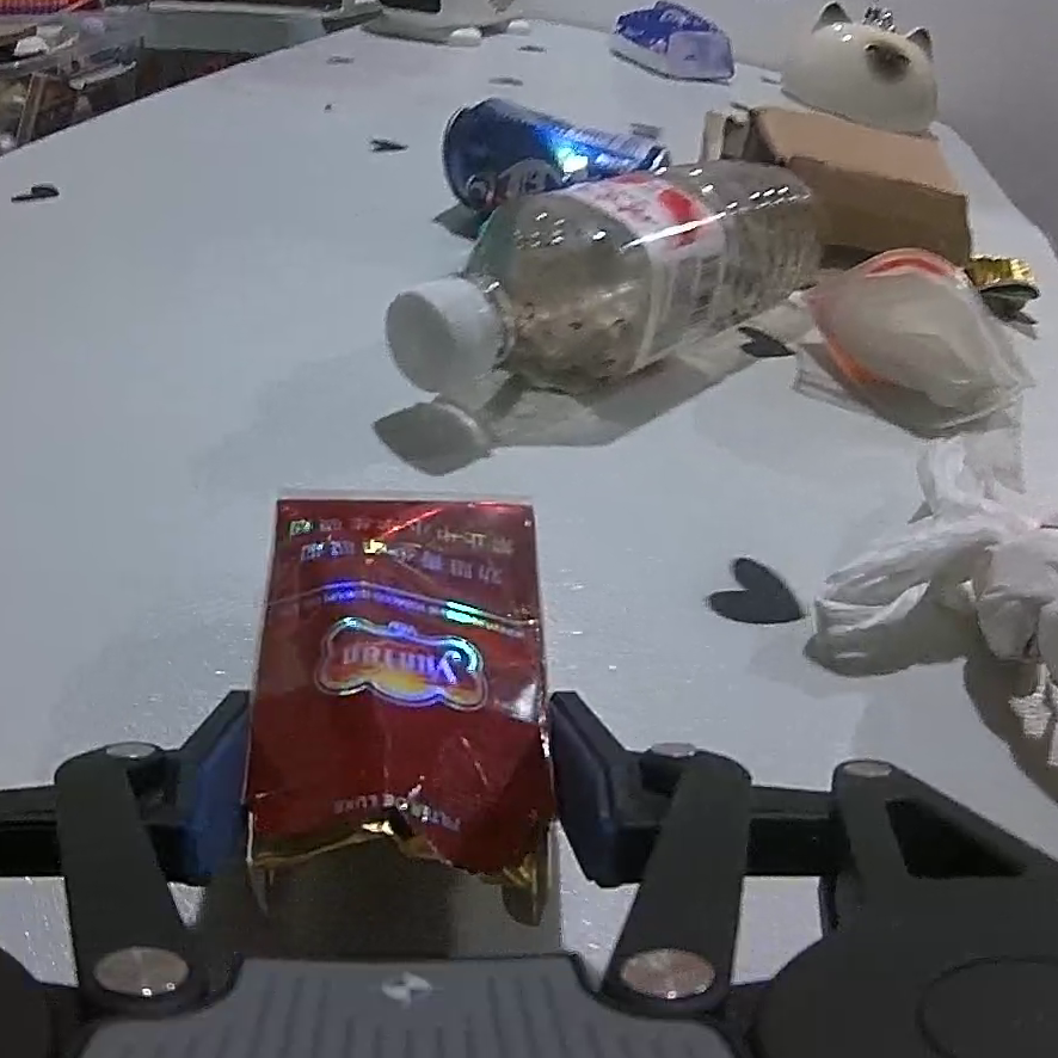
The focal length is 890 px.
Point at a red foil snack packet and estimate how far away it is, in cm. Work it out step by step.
Location: (401, 626)
Edge pixels: (254, 672), (547, 694)
Size in the image = √((547 - 254)² + (694 - 672)²) = 294 px
Real size ≈ 4.8 cm
Distance = focal length · real size / size in the image = 890 · 4.8 / 294 = 14.5 cm
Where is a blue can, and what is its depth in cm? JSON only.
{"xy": [527, 160], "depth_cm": 37.2}
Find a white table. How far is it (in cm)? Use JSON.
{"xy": [49, 375], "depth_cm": 29.3}
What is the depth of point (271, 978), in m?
0.061
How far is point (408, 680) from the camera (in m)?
0.140
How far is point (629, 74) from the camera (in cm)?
78.5
